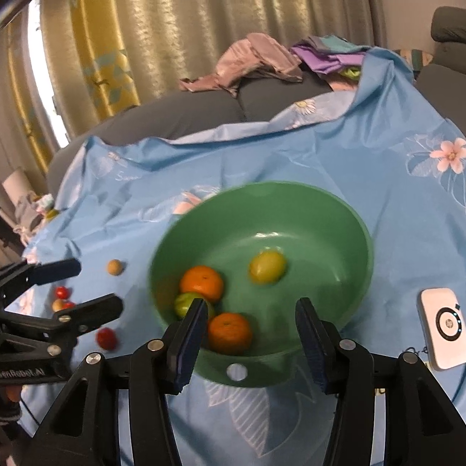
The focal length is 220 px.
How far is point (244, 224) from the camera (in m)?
0.28
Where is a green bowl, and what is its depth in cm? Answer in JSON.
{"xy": [323, 238], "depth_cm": 24.7}
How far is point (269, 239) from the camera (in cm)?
28.3
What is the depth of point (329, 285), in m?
0.22
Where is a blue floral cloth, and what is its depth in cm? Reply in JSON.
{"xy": [376, 146], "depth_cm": 46.4}
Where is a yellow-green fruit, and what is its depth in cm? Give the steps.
Position in the image: (267, 266)
Opposite edges: (249, 266), (286, 266)
Size in the image = 286 - 249 = 37 px
True size ≈ 4.2 cm
Depth = focal length · true size / size in the image = 220 · 4.2 / 37 = 25.0 cm
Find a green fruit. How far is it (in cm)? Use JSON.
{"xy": [183, 301], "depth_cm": 19.1}
